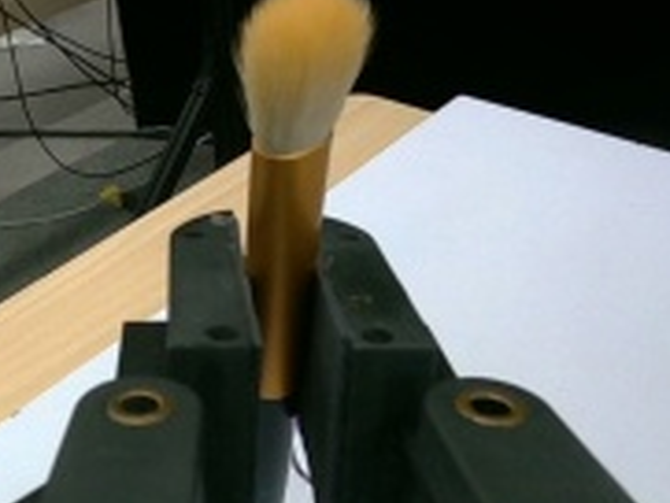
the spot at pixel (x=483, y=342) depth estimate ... 402mm.
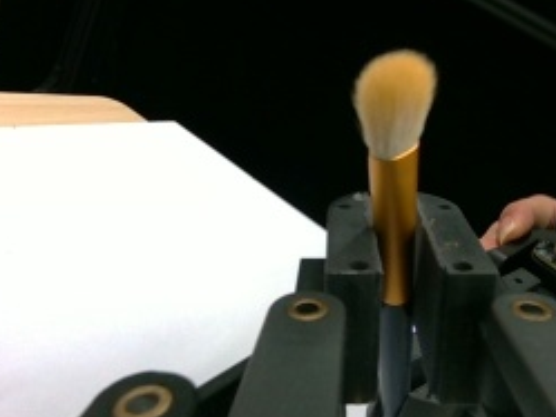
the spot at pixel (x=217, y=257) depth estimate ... 403mm.
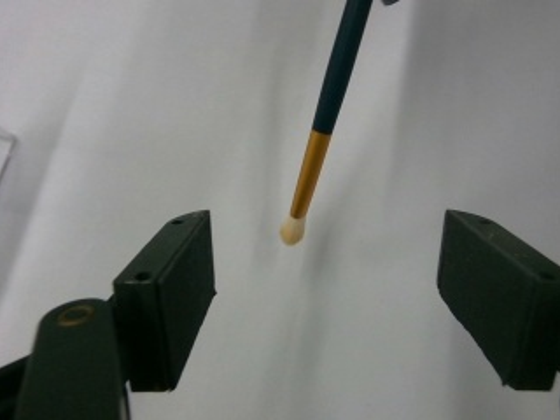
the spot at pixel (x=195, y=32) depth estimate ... 222mm.
